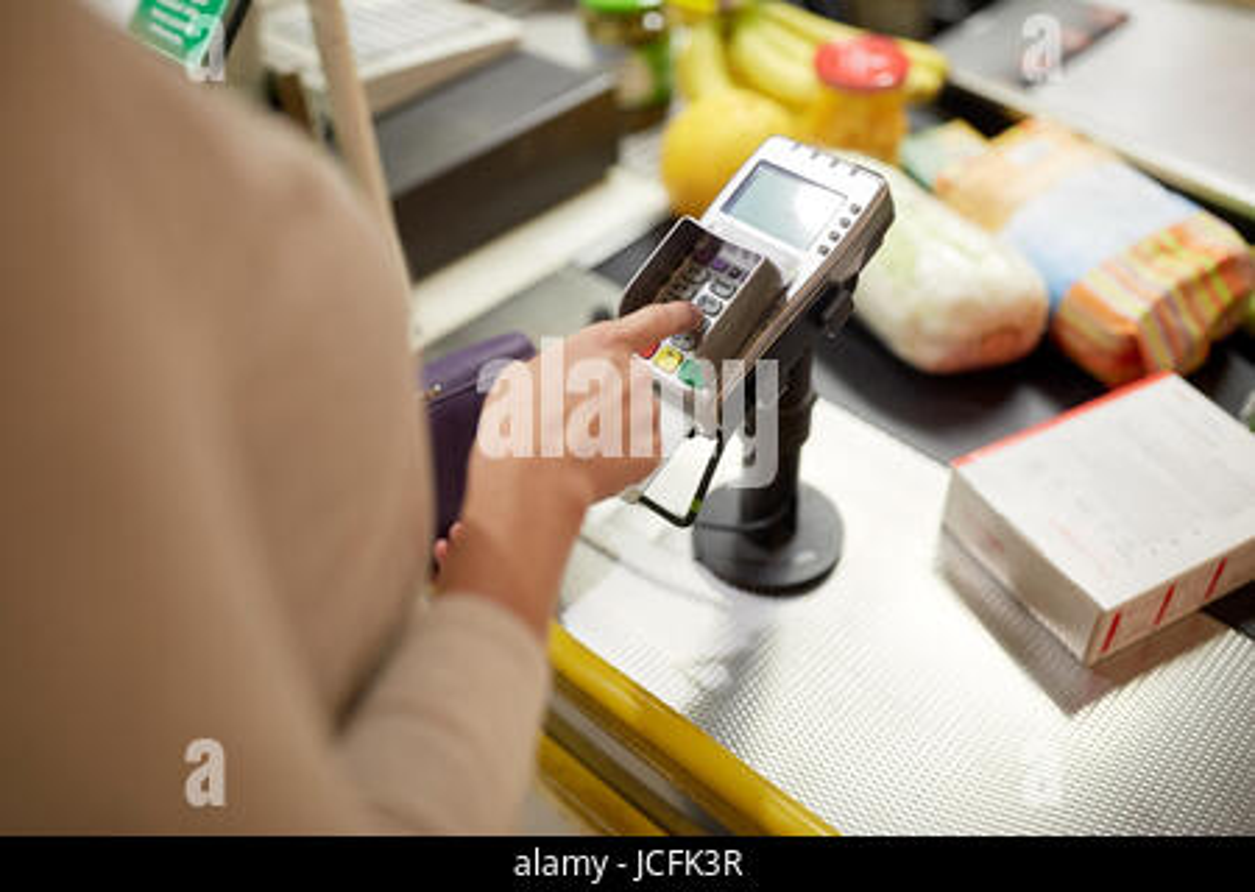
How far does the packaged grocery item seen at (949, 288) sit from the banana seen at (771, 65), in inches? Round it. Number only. 13
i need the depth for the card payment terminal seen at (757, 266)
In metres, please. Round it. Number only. 0.76
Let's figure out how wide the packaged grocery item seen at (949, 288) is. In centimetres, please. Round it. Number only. 10
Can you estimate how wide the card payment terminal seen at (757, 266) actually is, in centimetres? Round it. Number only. 10
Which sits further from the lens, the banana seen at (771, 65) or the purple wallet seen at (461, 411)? banana
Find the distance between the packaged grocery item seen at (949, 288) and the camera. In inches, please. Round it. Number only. 38
